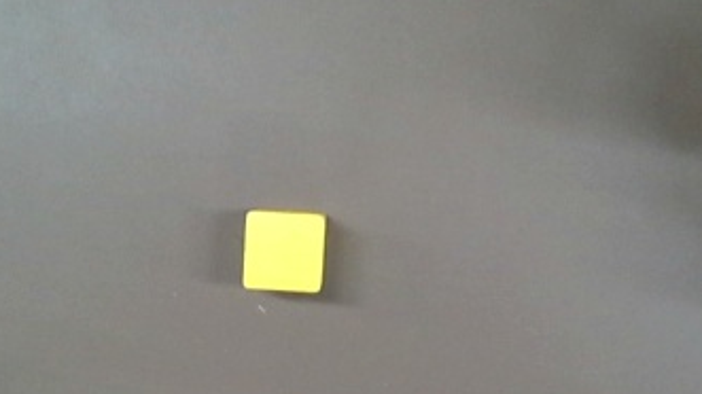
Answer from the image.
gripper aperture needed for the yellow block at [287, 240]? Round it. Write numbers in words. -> Five centimetres
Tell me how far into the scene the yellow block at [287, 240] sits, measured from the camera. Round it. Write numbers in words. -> Fifty-one centimetres
